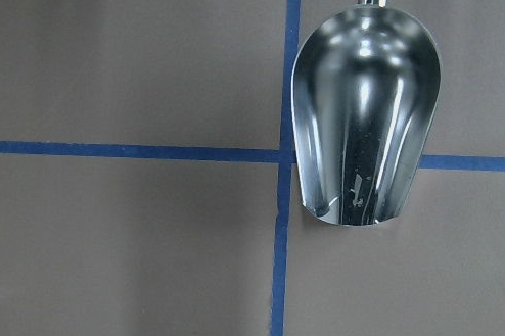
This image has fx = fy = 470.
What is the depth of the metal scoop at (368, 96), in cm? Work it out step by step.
Physical size ≈ 9.4 cm
Edge pixels: (291, 92), (435, 101)
Size in pixels = √((435 − 291)² + (101 − 92)²) = 144 px
Depth = focal length × physical size ÷ size in pixels = 470 × 9.4 ÷ 144 = 30.7 cm
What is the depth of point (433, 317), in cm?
34.9
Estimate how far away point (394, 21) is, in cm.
29.9
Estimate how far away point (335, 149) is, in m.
0.33
